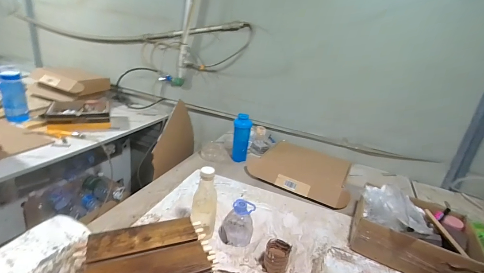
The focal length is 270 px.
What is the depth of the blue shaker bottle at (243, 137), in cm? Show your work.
Edge pixels: (243, 113), (240, 162)
Actual span: about 23.5 cm
Span in the image = sqrt((243 - 240)^2 + (162 - 113)^2) = 49 px
Distance from the camera = focal length * actual span / span in the image = 270 * 23.5 / 49 = 129.5 cm
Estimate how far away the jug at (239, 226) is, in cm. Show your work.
Edge pixels: (245, 199), (231, 245)
Actual span: about 14.4 cm
Span in the image = sqrt((245 - 231)^2 + (245 - 199)^2) = 48 px
Distance from the camera = focal length * actual span / span in the image = 270 * 14.4 / 48 = 81.0 cm
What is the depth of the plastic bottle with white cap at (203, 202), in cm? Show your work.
Edge pixels: (213, 168), (204, 232)
Actual span: about 18.5 cm
Span in the image = sqrt((213 - 204)^2 + (232 - 168)^2) = 65 px
Distance from the camera = focal length * actual span / span in the image = 270 * 18.5 / 65 = 76.8 cm
